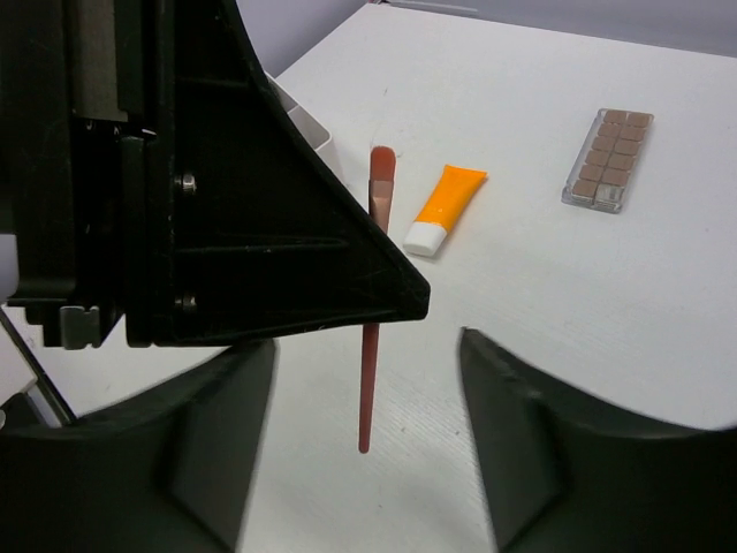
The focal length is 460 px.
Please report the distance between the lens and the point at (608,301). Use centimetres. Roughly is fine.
The distance between the lens and the point at (608,301) is 35 cm.
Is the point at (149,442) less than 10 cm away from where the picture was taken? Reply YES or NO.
YES
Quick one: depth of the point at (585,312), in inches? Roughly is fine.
In this image, the depth of the point at (585,312) is roughly 14 in.
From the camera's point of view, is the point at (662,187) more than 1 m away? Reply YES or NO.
NO
